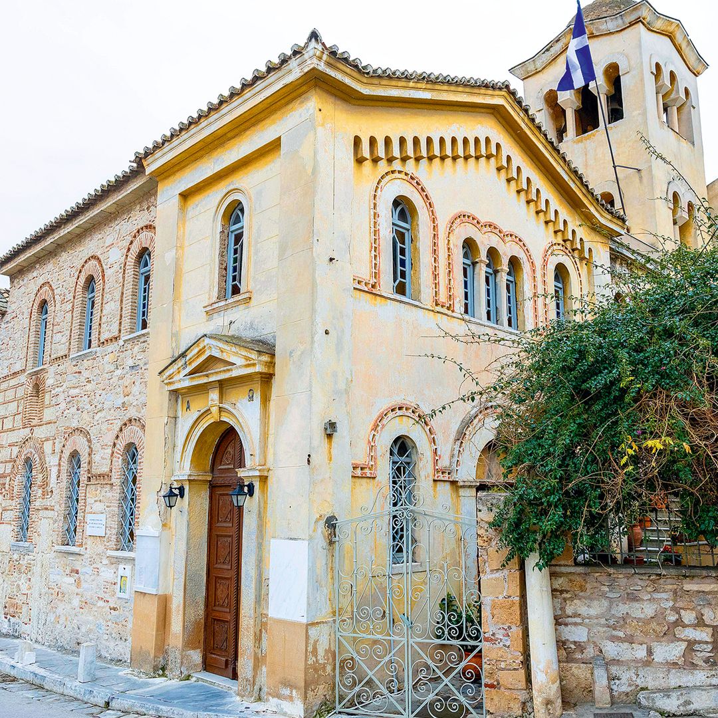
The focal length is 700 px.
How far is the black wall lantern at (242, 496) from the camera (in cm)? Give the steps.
Edges: (253, 482), (233, 504)
Real span ≈ 36.1 cm
Apparent span = √((253 - 233)² + (504 - 482)²) = 30 px
Distance = focal length · real span / apparent span = 700 · 36.1 / 30 = 842.3 cm
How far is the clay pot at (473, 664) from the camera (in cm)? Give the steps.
Edges: (471, 652), (471, 681)
Real span ≈ 33.2 cm
Apparent span = 681 - 652 = 29 px
Distance = focal length · real span / apparent span = 700 · 33.2 / 29 = 801.4 cm
